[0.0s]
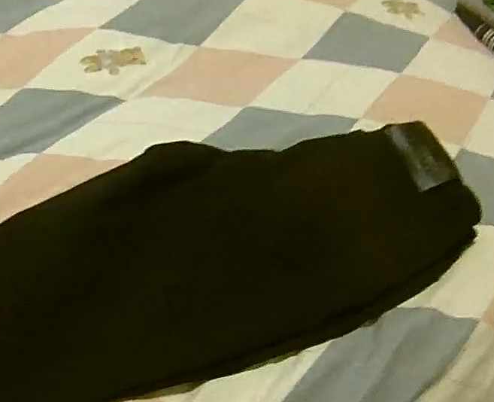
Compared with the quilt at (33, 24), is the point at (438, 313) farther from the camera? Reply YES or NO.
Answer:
NO
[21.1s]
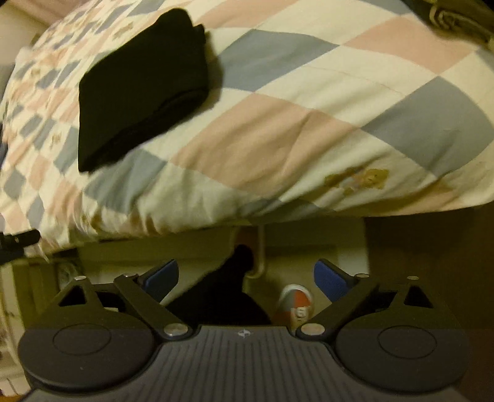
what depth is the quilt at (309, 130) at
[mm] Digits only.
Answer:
237
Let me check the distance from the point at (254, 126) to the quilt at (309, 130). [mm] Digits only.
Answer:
63
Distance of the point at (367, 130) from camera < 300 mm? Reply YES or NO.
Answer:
YES
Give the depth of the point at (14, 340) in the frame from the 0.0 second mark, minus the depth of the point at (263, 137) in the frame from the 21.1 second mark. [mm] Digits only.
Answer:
153
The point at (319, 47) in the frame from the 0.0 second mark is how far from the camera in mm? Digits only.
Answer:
756
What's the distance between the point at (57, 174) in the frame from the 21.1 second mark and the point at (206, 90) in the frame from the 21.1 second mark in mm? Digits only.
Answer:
466
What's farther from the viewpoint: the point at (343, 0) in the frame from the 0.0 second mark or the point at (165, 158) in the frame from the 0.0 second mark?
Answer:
point at (343, 0) in the frame from the 0.0 second mark
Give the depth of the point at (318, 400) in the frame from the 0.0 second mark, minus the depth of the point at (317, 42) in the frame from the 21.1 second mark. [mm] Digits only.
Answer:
197
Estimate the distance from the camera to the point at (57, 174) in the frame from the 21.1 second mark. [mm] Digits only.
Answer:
433
